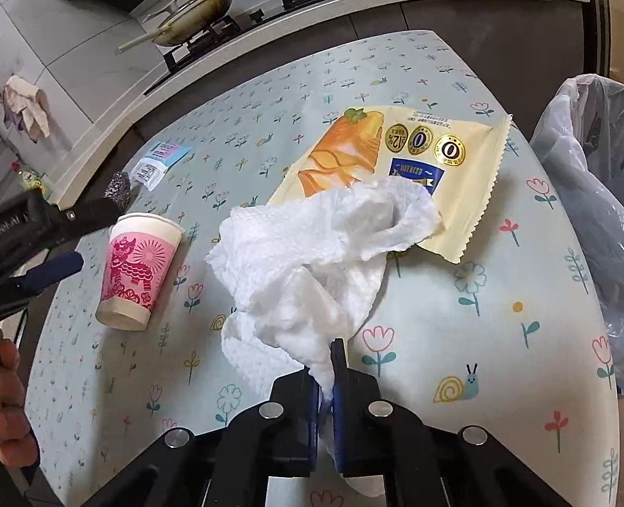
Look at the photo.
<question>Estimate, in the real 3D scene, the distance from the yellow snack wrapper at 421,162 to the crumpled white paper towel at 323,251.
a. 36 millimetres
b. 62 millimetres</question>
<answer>b</answer>
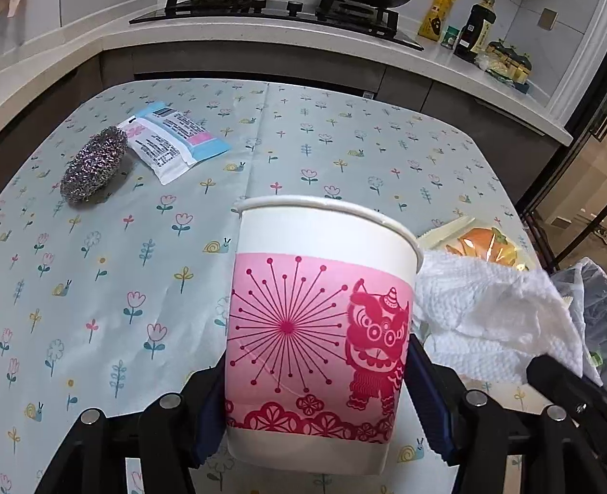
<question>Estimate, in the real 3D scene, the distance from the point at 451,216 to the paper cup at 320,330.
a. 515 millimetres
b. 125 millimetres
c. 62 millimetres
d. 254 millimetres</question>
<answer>d</answer>
